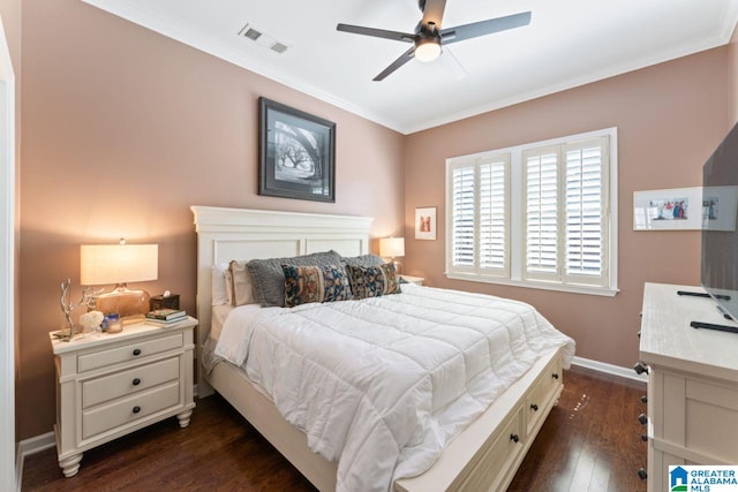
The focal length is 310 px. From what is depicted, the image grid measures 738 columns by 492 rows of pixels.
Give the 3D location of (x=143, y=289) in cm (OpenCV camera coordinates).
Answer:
(-170, 33, 232)

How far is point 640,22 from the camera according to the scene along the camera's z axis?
2.35 meters

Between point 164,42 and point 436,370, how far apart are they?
10.0 ft

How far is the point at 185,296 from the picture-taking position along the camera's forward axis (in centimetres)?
252

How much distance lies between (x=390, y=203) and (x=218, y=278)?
267cm

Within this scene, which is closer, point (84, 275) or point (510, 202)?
point (84, 275)

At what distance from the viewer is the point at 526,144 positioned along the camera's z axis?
11.4 ft

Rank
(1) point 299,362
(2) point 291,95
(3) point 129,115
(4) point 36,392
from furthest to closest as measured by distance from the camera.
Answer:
1. (2) point 291,95
2. (3) point 129,115
3. (4) point 36,392
4. (1) point 299,362

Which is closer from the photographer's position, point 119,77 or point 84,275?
point 84,275

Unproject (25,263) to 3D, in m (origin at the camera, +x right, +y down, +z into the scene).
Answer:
(-2.07, 0.10, 1.86)

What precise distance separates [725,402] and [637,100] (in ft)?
10.1

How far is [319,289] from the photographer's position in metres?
2.46

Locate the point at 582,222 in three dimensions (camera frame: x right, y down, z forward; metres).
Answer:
(2.15, -0.23, 3.10)

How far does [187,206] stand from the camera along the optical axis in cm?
255

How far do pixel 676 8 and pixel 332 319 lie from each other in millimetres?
3269

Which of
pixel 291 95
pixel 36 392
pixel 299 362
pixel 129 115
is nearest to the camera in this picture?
pixel 299 362

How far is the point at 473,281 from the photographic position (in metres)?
3.96

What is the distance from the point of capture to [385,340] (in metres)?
1.64

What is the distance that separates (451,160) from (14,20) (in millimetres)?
3918

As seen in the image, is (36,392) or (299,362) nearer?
(299,362)

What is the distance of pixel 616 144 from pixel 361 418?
3.36 meters

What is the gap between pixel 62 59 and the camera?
6.53 ft

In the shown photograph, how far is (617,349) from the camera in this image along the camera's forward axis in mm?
2951
